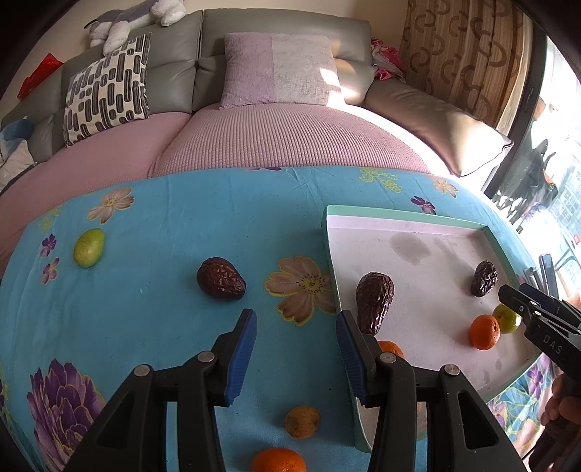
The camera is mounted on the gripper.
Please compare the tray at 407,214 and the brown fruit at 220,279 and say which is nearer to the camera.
The brown fruit
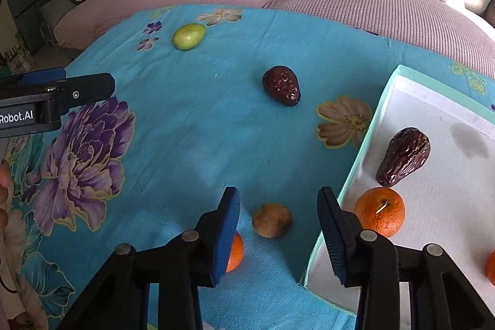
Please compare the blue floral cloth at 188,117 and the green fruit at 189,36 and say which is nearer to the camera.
The blue floral cloth
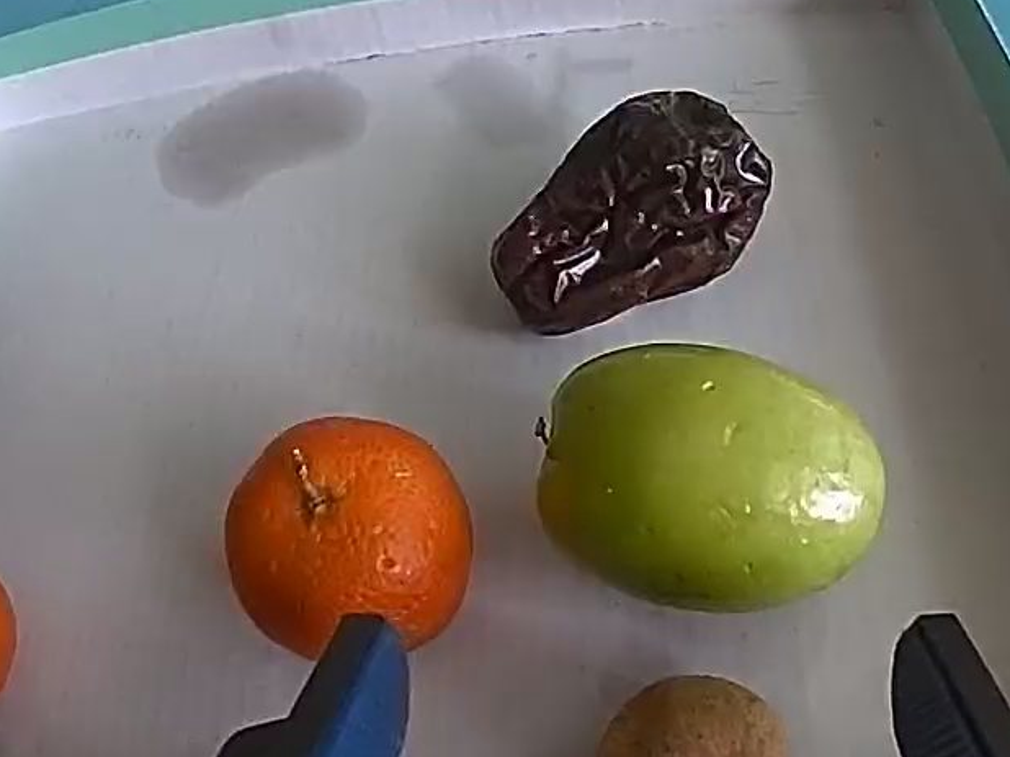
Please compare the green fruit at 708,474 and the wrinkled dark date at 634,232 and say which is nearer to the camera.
The green fruit
